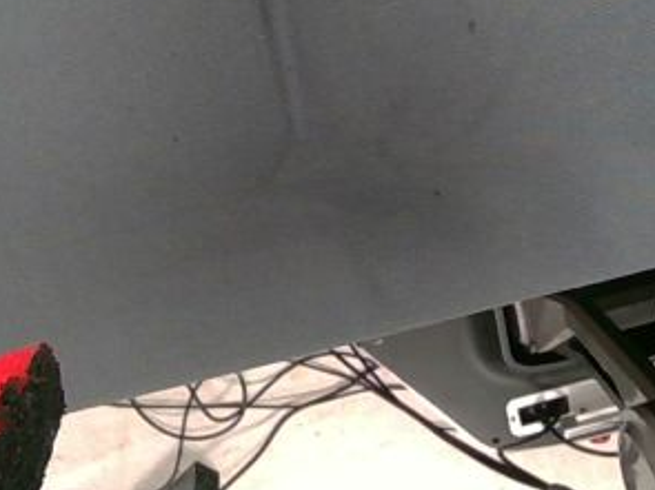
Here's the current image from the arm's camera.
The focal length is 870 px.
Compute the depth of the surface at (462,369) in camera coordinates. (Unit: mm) 948 mm
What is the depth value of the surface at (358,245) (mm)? 230 mm
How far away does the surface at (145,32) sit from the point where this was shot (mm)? 195 mm
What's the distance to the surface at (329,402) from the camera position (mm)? 1292 mm
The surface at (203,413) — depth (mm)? 1281 mm
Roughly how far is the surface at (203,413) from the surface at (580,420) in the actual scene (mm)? 553 mm
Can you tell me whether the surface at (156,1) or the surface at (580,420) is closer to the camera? The surface at (156,1)
